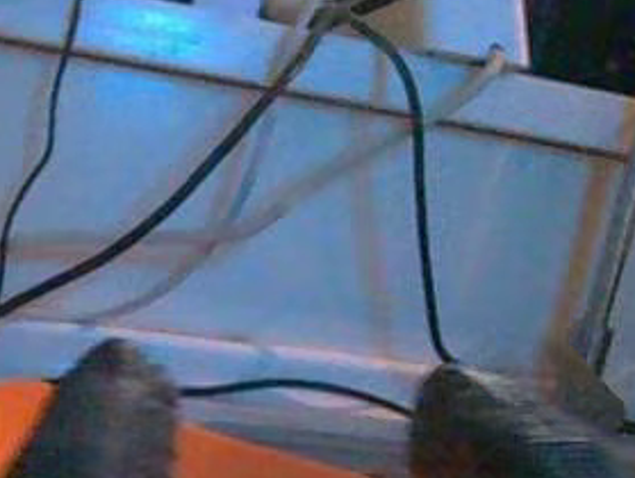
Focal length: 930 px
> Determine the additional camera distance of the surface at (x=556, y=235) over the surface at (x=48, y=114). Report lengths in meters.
Around 0.118 m.
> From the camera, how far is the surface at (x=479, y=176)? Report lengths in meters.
Around 0.638 m.
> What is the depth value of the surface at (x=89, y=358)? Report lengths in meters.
Around 0.097 m.
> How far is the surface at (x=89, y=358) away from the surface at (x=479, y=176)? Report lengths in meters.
Around 0.559 m.
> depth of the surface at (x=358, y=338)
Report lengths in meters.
Around 0.631 m.
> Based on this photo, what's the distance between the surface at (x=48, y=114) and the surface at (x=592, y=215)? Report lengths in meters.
Around 0.378 m.
